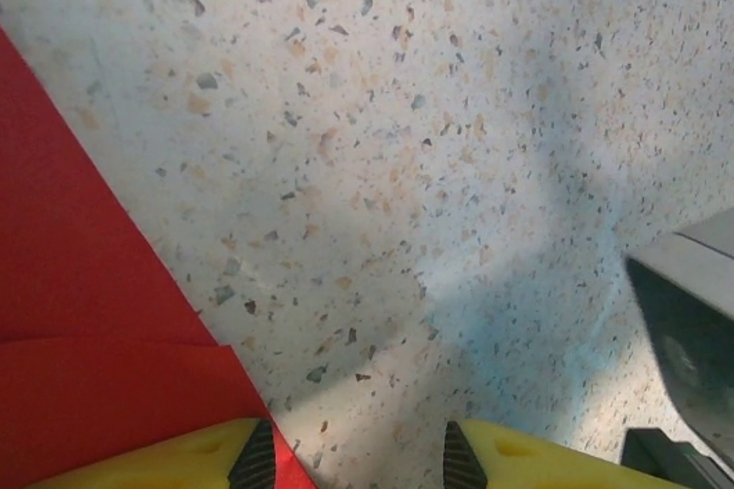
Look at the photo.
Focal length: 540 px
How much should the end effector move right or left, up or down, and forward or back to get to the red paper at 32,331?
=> Along the gripper's own axes, the red paper at 32,331 is offset from the fingertips by 1.6 inches left, 1.3 inches up and 0.6 inches back.
